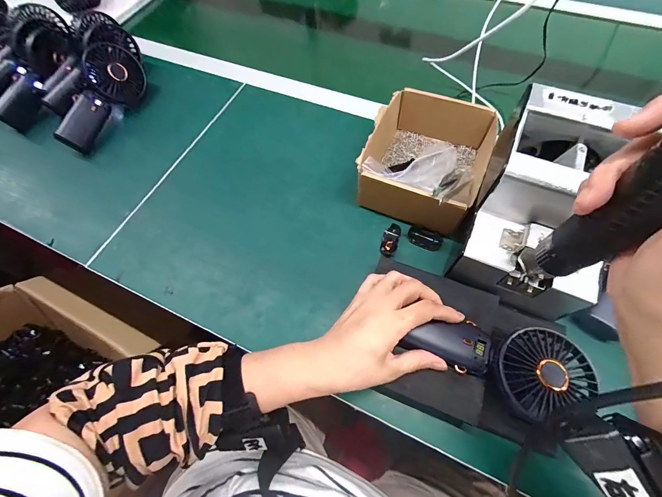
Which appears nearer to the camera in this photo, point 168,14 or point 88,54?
point 88,54

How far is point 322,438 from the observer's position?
1.902 feet

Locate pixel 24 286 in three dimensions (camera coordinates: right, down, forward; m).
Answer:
(-0.801, 0.099, 0.818)

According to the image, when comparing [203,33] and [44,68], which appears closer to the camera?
[44,68]

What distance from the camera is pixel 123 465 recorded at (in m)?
0.262

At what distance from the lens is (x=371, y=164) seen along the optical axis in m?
0.395

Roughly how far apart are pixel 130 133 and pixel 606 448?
90.7 centimetres

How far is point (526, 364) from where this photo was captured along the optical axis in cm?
29.2

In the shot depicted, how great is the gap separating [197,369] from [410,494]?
411mm

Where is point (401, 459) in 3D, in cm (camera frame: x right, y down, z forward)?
(12.4, 37.3, 55.5)

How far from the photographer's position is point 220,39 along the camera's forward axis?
44.11 inches

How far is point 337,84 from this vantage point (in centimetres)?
109.9

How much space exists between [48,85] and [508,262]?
0.896m

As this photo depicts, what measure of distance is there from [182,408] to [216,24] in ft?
4.038

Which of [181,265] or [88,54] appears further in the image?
[88,54]

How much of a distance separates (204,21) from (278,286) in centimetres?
106.0

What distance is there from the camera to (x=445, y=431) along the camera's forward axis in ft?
1.085

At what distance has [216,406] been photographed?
10.75 inches

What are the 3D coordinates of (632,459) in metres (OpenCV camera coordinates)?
(0.181, 0.126, 0.187)

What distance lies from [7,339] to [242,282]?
94.5 centimetres

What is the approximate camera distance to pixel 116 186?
101.6 cm

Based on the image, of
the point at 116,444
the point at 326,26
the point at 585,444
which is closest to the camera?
the point at 585,444

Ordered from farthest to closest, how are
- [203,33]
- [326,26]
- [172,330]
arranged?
[326,26], [203,33], [172,330]
